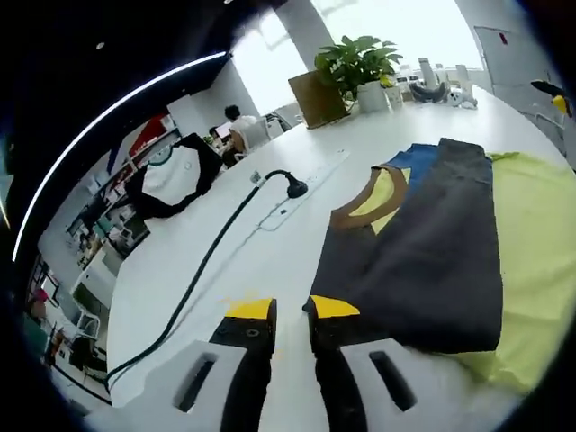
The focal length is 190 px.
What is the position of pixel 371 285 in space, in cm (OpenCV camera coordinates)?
(6.1, 5.8, 13.4)

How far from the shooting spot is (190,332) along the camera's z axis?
0.17 meters

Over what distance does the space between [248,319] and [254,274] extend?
13.7 cm

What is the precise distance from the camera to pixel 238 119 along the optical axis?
7.344ft

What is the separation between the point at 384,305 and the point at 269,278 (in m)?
0.13

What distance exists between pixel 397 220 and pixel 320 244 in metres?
0.09

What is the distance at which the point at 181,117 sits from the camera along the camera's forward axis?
3.71 m

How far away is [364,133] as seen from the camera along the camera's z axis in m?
0.47

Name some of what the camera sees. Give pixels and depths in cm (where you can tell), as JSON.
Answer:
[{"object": "white bench", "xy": [224, 270], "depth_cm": 24.1}, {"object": "garment", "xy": [431, 260], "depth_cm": 12.2}, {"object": "black cable", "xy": [202, 269]}, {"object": "white power strip", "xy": [315, 179], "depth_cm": 34.8}, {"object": "potted plant", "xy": [360, 67], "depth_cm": 56.0}, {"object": "yellow-green template", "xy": [536, 260]}]

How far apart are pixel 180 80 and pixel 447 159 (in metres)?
4.95

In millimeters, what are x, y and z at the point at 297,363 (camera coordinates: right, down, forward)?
(2, 116, 112)

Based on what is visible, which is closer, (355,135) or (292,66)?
(355,135)

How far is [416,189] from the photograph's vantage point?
19.9cm

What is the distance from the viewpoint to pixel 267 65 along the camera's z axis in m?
2.63

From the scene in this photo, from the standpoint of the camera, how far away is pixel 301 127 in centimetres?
93.5

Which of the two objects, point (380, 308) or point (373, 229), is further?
point (373, 229)

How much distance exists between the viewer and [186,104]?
3.76 m

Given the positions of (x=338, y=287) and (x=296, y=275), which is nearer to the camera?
(x=338, y=287)
